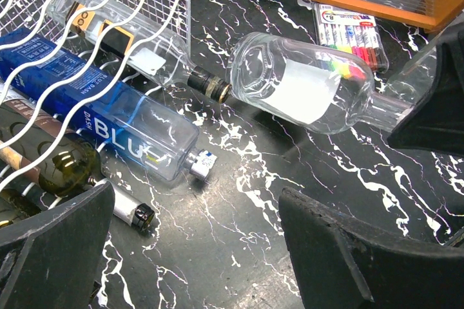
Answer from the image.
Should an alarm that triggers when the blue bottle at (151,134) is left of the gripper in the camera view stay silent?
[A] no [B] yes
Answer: A
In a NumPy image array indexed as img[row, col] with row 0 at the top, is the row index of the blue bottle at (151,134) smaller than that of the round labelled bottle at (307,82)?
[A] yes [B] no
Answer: B
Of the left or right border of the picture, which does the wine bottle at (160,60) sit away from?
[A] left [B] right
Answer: B
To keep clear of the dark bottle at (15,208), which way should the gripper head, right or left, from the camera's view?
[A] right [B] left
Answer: A
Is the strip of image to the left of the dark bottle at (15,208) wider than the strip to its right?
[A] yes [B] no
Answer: B
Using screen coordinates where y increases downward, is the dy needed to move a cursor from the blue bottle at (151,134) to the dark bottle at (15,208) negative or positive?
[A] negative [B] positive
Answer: B
